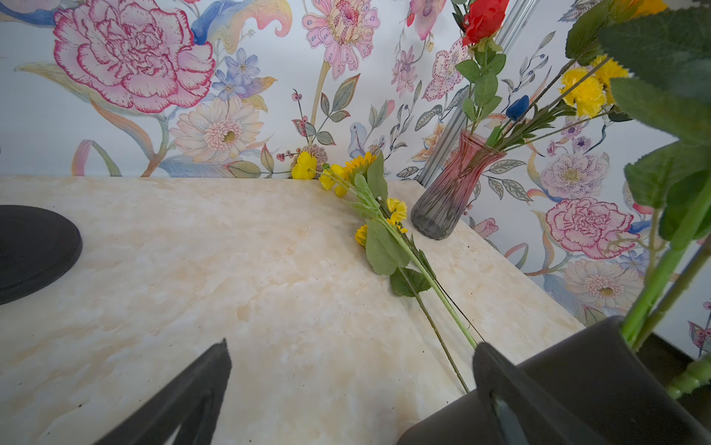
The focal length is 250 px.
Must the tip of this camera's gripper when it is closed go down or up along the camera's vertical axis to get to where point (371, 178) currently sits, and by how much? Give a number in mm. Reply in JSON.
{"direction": "up", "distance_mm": 120}

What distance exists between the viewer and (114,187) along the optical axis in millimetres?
337

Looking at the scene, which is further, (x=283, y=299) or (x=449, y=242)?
(x=449, y=242)

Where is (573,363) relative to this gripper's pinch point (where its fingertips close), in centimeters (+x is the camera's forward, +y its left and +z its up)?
(3.2, -11.4, -2.0)

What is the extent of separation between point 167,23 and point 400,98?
0.46m

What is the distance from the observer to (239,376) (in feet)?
0.76

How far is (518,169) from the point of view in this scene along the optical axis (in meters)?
0.69

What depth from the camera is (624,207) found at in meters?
0.55

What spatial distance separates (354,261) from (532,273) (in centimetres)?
56.4

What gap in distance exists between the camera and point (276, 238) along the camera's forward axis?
0.38 m

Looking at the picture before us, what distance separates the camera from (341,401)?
0.25m

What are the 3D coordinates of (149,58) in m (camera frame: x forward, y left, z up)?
(0.322, 0.262, 0.191)

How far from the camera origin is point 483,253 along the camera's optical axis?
2.037 feet

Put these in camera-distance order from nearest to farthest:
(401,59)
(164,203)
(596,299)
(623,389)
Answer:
(623,389) < (164,203) < (401,59) < (596,299)

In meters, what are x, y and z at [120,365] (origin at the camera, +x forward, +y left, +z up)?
(0.206, 0.192, -0.116)

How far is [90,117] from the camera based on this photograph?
1.054ft

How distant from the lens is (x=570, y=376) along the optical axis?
12.6cm

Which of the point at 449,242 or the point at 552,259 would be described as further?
the point at 552,259

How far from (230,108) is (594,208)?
79.9 centimetres

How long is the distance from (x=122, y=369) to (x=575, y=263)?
0.84 metres

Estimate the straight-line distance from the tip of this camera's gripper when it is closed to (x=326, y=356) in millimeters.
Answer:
207

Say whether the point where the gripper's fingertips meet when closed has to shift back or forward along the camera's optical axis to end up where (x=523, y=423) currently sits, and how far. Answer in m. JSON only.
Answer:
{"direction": "back", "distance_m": 0.026}

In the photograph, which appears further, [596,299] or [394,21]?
[596,299]

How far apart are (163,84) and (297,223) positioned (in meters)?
0.26

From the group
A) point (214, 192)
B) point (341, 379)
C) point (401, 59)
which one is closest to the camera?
point (341, 379)

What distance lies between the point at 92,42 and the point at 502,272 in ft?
2.57

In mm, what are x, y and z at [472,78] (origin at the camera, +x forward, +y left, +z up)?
(445, -215, 232)
